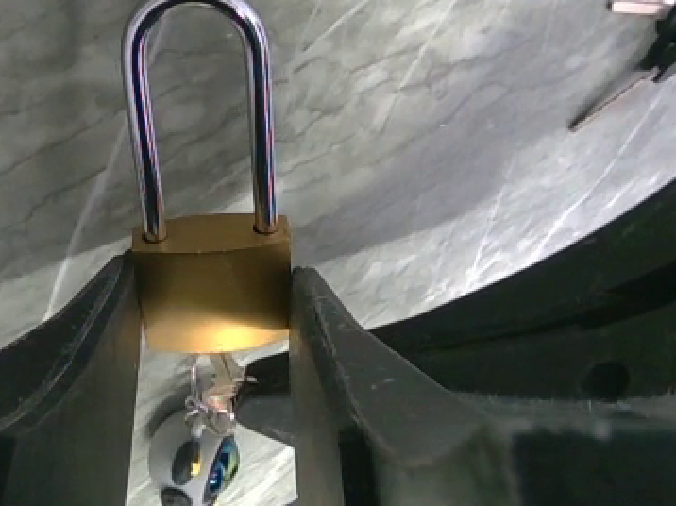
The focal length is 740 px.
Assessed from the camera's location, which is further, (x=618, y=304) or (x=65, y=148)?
(x=618, y=304)

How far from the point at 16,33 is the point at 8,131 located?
1.9cm

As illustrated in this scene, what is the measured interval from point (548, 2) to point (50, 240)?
14.8 centimetres

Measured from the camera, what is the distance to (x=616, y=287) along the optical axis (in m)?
0.152

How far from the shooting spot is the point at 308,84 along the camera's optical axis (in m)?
0.164

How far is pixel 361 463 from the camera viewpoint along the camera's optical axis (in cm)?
6.6

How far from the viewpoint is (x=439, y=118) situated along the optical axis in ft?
0.681

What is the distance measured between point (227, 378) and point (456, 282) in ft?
0.395

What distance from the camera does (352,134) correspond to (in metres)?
0.187

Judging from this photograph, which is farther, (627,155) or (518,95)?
(627,155)

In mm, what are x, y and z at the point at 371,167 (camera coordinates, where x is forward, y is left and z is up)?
(201, -9, 23)

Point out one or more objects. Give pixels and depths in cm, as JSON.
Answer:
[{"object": "small brass padlock", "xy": [212, 284], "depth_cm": 13.9}]

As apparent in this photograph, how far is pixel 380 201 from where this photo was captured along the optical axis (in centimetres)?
21.6

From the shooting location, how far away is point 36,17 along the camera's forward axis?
11.3 cm

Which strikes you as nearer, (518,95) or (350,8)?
(350,8)

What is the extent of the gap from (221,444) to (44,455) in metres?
0.147

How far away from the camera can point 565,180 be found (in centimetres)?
29.1

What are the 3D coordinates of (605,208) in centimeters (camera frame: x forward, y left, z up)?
(33.8, -11.6, 2.0)
